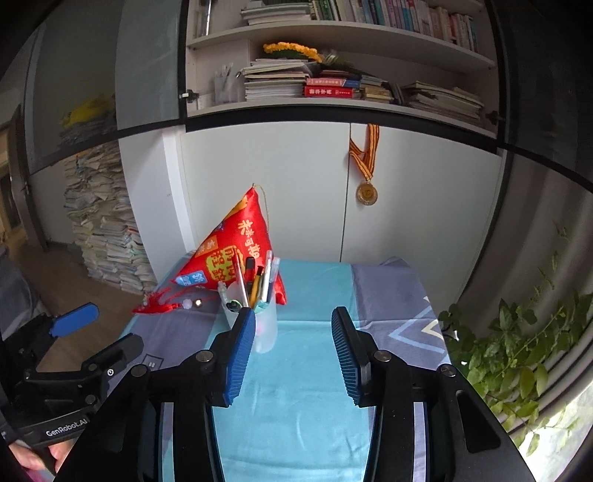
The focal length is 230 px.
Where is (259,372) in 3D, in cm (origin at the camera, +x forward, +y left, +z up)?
(29.6, 5.0, -17.2)

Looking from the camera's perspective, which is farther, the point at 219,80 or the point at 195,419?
the point at 219,80

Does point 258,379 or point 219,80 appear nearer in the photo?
point 258,379

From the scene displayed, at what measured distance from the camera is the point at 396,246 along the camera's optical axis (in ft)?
2.280

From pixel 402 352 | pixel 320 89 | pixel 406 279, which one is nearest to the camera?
pixel 402 352

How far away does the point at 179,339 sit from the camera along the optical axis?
336 mm

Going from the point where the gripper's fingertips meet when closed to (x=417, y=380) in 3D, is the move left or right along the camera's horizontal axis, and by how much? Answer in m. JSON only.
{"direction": "right", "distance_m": 0.043}

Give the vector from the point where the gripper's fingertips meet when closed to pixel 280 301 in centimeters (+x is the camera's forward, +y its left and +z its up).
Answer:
(28.0, 2.6, -5.2)

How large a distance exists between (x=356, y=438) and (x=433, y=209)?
647 millimetres

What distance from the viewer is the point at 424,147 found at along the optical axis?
0.512 meters

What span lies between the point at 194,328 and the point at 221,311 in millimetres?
62

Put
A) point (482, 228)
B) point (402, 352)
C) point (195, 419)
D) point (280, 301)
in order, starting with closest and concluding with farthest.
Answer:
point (195, 419) → point (402, 352) → point (280, 301) → point (482, 228)

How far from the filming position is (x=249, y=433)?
0.708 feet

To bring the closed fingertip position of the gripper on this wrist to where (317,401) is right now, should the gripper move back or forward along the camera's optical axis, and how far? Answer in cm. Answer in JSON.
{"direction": "forward", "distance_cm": 12.7}

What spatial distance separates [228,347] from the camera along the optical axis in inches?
3.26

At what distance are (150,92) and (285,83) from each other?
39.3 centimetres

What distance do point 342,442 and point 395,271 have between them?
14.96 inches

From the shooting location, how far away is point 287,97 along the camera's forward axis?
0.554 metres

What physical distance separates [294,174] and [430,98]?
53.8 cm

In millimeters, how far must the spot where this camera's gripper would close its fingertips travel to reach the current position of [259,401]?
211

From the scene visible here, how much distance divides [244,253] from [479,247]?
804 millimetres

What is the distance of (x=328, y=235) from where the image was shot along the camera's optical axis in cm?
71.5

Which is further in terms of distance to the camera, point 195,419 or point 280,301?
point 280,301

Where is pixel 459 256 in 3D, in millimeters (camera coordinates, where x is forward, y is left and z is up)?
(671, -600, -12)

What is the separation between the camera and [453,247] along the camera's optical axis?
0.658 metres

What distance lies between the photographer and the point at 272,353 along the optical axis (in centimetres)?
32.5

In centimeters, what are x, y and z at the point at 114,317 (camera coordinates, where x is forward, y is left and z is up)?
(98.2, 103.9, -37.2)
